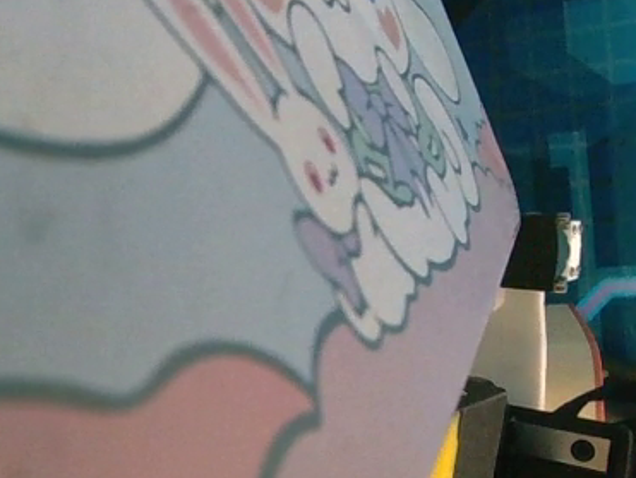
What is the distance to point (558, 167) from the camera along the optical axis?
682mm

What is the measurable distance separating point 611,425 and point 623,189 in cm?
53.3

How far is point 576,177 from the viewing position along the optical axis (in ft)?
2.225

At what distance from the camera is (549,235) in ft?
0.677

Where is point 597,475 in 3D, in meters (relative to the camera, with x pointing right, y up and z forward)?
(0.073, -0.063, 0.183)

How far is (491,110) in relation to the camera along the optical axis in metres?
0.699

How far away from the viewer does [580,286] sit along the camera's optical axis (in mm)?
672

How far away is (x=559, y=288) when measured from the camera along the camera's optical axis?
0.205m

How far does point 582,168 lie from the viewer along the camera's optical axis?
2.222 ft

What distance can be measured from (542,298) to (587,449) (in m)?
0.047

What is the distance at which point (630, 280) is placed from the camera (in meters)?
0.664

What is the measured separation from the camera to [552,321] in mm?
515

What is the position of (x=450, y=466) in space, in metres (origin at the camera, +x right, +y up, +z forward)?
(0.027, -0.047, 0.138)

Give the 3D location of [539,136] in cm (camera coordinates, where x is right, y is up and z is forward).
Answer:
(21.6, 10.1, 68.7)
